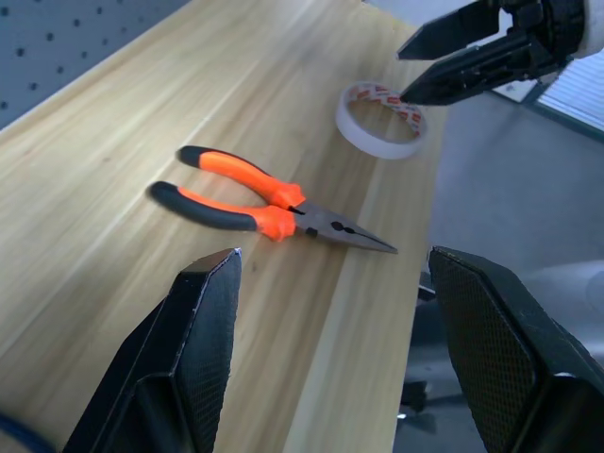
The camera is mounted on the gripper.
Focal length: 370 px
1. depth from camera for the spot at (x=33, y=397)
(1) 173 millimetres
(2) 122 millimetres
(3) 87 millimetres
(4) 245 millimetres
1
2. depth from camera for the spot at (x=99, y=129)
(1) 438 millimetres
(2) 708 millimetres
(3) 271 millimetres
3
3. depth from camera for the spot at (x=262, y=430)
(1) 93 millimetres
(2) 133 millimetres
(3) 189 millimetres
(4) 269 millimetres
3
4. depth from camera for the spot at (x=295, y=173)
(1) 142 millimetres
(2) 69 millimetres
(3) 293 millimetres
3
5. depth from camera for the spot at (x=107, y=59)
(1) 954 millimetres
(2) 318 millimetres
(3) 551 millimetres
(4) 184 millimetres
2
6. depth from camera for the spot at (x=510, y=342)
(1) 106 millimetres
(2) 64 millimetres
2
